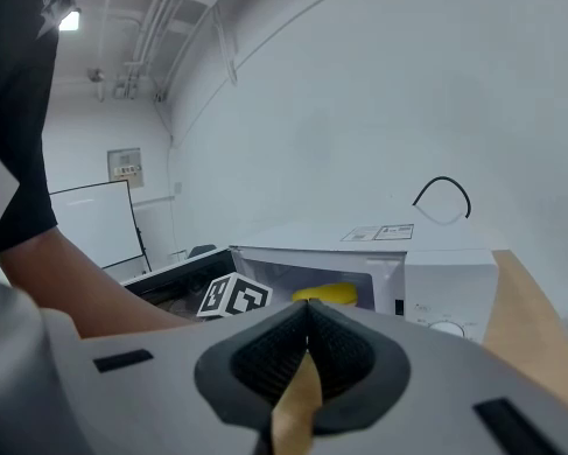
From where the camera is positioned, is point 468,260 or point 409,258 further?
point 409,258

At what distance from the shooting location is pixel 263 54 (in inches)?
30.98

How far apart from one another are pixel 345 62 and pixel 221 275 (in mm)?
890

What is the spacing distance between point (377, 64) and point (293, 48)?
48.8 cm

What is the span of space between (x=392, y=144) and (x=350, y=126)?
0.188 m

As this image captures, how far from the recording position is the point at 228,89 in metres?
1.070

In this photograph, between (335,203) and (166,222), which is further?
(166,222)

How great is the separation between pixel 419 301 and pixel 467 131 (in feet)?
2.091

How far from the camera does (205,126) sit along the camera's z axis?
1.380 metres

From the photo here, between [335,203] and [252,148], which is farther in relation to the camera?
[252,148]

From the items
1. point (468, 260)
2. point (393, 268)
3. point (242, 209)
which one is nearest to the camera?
point (468, 260)

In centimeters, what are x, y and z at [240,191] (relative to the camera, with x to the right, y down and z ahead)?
(-30.5, -24.4, 121.4)

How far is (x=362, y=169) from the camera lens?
2.071ft

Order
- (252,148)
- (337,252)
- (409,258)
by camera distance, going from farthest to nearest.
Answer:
(252,148) → (337,252) → (409,258)

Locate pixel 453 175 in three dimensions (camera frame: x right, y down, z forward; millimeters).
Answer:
(562, -164, 412)

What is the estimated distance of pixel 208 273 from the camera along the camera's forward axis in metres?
0.337

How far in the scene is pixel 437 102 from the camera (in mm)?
366

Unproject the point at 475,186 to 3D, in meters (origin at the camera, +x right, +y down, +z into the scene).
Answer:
(0.623, -0.122, 0.367)

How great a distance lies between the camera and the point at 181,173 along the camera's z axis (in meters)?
1.978

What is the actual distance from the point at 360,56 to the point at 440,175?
57.7 centimetres

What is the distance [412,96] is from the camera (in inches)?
16.40

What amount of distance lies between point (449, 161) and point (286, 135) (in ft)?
2.430

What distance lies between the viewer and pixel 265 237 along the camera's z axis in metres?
0.368
